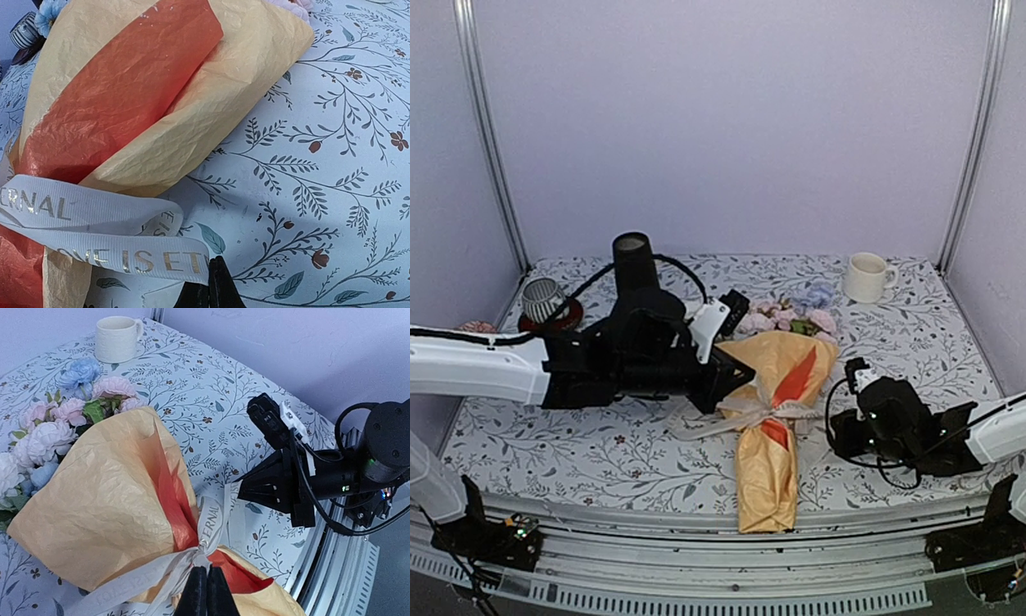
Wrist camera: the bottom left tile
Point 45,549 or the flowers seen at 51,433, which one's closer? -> point 45,549
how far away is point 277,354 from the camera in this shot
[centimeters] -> 56.6
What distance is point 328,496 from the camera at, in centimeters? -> 22.2
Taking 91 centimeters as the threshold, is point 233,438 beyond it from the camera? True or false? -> false
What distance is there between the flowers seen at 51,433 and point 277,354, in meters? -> 0.579
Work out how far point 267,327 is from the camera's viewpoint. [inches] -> 21.0
